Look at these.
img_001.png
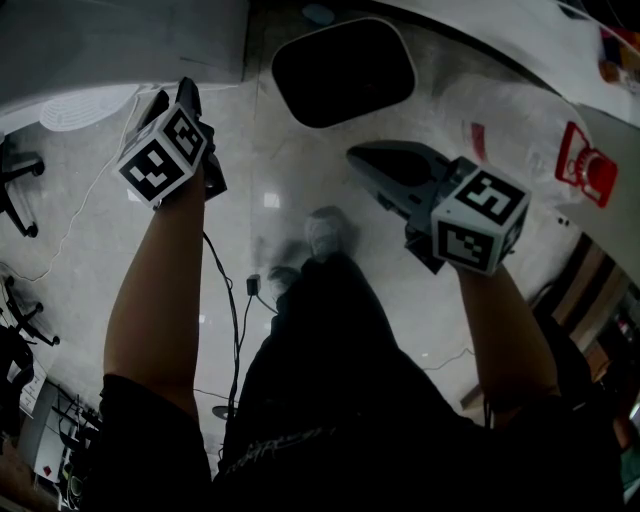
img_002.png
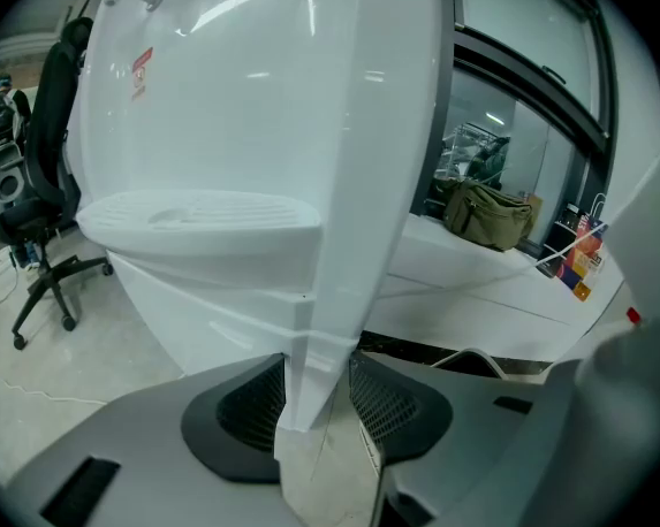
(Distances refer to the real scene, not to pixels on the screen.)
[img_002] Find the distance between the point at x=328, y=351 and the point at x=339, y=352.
0.6 cm.
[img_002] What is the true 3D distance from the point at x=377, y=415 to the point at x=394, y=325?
41.1 cm.
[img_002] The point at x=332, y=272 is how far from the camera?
7.9 cm.
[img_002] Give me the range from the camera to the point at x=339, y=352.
10.0 cm.
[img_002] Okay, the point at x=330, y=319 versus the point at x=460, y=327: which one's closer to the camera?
The point at x=330, y=319.
